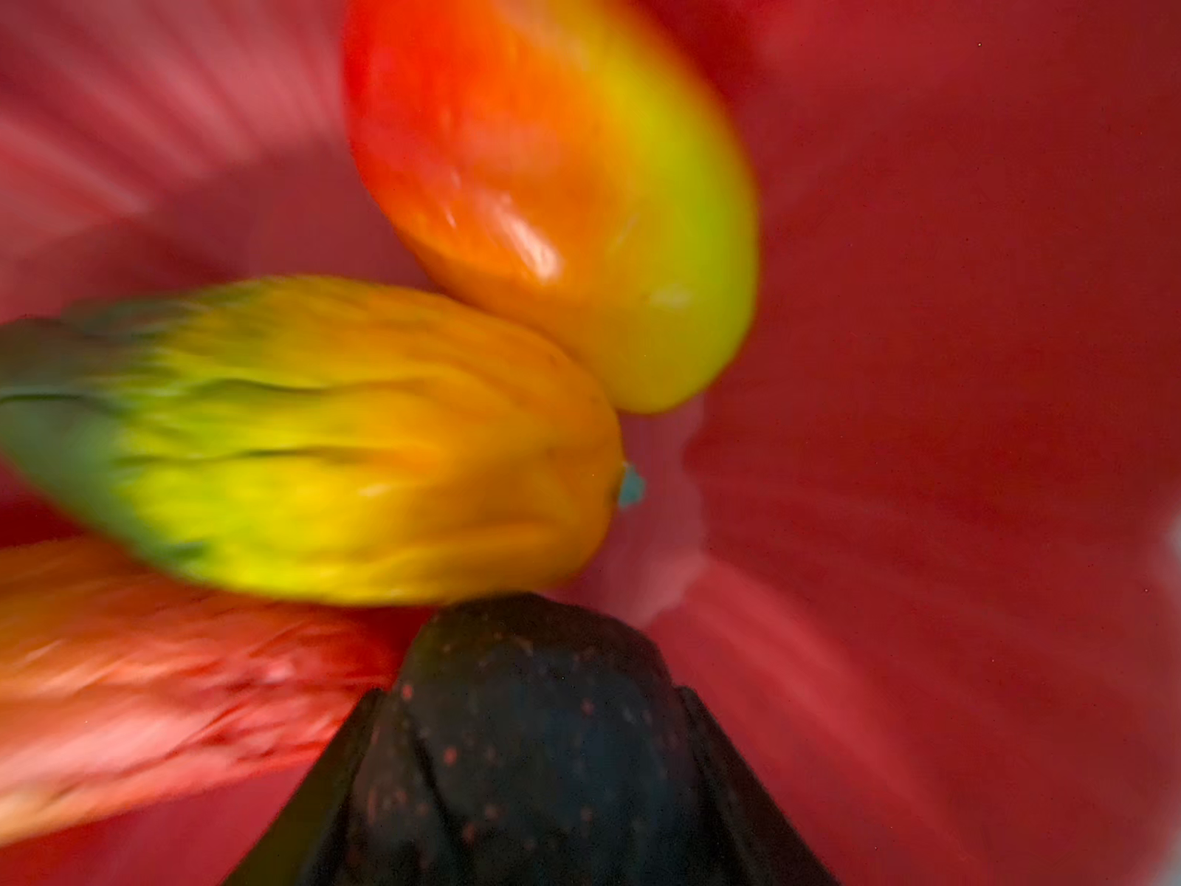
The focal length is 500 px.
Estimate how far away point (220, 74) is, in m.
0.096
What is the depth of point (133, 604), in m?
0.085
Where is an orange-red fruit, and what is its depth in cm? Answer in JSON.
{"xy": [78, 675], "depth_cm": 7.9}
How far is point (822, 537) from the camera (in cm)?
10.0
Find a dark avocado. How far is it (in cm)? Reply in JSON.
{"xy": [537, 767], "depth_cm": 6.3}
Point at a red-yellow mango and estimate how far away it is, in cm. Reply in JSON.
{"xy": [562, 207], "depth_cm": 6.9}
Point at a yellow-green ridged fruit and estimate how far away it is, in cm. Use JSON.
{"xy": [309, 444], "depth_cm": 7.0}
